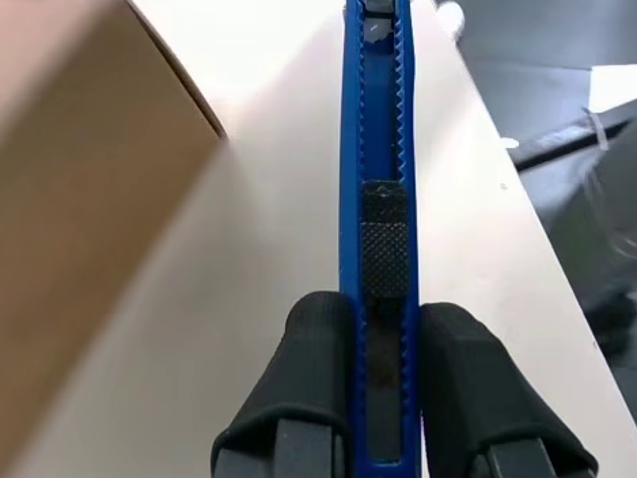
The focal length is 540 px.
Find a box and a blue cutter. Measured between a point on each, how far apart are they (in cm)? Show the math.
Box: at (19, 239), depth ≈ 14.5 cm
Blue cutter: at (378, 170), depth ≈ 10.9 cm
Difference across the image ≈ 9.6 cm
Depth difference = 14.5 − 10.9 = 3.6 cm
Total distance = √(difference across the image² + depth difference²) = √(9.6² + 3.6²) = 10.3 cm
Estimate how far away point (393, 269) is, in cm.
9.6
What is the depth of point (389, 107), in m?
0.115
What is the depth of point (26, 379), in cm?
16.5
